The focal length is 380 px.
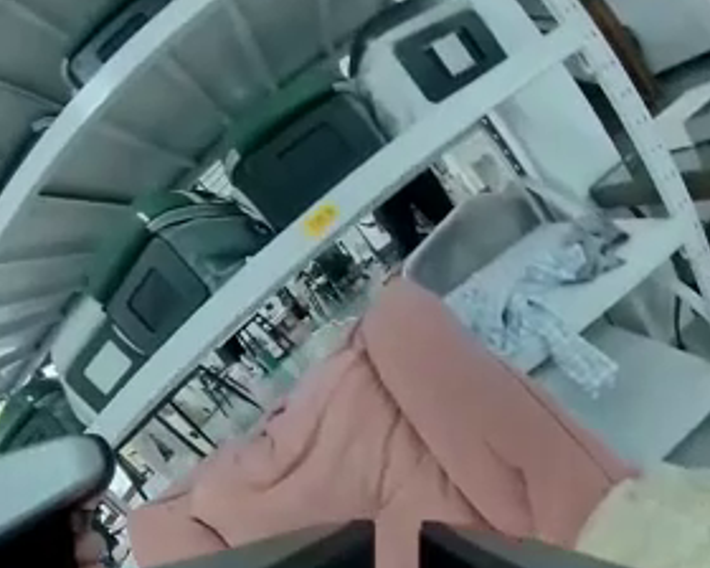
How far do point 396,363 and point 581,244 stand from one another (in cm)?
44.3

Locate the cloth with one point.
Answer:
[696,528]

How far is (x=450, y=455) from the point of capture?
450 mm

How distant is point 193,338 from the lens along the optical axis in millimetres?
614

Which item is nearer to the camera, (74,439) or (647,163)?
(74,439)

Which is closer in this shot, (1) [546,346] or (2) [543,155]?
(1) [546,346]

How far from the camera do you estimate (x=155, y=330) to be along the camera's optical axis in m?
0.723

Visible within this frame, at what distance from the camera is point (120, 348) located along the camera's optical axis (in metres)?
0.822

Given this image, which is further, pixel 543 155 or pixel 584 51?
pixel 543 155

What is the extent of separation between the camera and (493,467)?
15.78 inches

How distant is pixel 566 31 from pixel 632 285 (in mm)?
475

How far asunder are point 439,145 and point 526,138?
2.183 ft

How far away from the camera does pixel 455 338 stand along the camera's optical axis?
1.503ft

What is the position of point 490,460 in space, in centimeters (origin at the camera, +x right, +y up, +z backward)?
(16.0, -20.8, -40.3)

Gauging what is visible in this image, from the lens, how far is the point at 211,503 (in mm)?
521

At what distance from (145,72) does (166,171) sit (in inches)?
17.79

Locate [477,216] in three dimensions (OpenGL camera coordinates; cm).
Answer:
(39.1, 22.3, -119.4)

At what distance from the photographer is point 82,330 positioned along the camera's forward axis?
31.97 inches
